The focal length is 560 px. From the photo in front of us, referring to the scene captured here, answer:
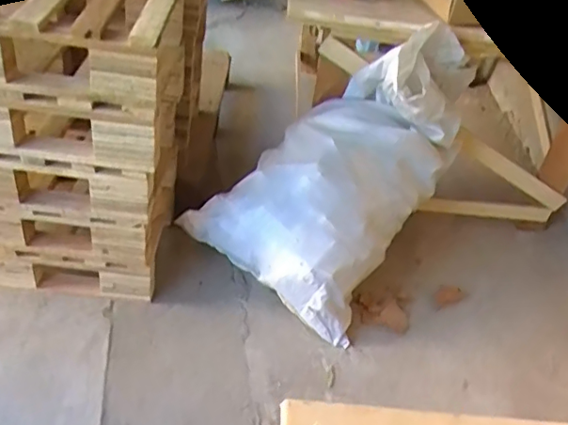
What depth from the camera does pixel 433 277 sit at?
1616 millimetres

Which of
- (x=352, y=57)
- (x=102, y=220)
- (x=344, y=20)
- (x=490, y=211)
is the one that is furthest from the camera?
(x=490, y=211)

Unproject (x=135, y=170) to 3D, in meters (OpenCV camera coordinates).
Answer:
(-0.321, -0.091, 1.223)

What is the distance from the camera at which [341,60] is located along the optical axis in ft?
5.296

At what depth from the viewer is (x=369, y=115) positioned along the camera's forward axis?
1498mm

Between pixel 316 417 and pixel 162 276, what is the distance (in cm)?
120.1

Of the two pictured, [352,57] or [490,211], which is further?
[490,211]

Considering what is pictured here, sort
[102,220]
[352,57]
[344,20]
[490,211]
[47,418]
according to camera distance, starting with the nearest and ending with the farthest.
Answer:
1. [47,418]
2. [102,220]
3. [344,20]
4. [352,57]
5. [490,211]

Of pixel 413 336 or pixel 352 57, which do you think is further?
pixel 352 57

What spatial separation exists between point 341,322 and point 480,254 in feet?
1.943

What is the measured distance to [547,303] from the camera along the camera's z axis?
1.540 metres

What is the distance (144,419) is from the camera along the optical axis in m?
1.166

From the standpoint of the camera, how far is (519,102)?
257.8cm

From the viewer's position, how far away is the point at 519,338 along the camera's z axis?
1441 mm

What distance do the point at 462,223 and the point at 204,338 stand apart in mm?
964

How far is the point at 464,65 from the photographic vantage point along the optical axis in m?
1.435

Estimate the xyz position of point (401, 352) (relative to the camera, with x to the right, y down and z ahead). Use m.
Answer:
(0.286, 0.342, 1.380)

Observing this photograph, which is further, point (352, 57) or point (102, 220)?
point (352, 57)

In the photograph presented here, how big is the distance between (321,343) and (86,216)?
0.625m

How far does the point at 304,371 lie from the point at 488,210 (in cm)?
91.7

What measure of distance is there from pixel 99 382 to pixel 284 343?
1.398 feet

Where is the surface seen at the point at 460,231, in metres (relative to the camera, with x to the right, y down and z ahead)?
(0.568, 0.062, 1.819)

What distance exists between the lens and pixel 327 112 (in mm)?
1487
